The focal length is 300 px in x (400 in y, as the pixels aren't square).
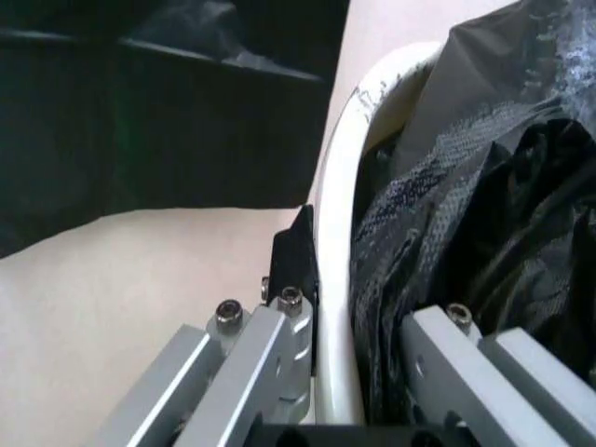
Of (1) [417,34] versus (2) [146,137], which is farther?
(1) [417,34]

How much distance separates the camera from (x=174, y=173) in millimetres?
294

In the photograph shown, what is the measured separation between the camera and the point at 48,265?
289 millimetres

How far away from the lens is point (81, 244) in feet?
0.979

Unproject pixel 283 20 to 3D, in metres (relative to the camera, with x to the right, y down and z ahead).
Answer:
(-0.012, -0.137, 0.270)

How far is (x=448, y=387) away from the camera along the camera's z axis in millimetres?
67

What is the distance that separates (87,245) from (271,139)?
0.668 feet

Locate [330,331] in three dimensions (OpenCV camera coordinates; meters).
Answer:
(0.011, 0.025, 0.096)

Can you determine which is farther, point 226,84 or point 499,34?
point 226,84

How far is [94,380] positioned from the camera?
381mm

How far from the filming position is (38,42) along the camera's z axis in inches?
7.33

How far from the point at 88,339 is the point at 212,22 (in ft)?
0.993

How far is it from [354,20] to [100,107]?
0.972 feet

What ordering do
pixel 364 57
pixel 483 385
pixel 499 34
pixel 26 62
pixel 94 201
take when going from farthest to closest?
1. pixel 364 57
2. pixel 94 201
3. pixel 26 62
4. pixel 499 34
5. pixel 483 385

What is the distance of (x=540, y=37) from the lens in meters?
0.126

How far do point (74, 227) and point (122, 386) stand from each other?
9.07 inches

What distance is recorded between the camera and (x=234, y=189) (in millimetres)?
329
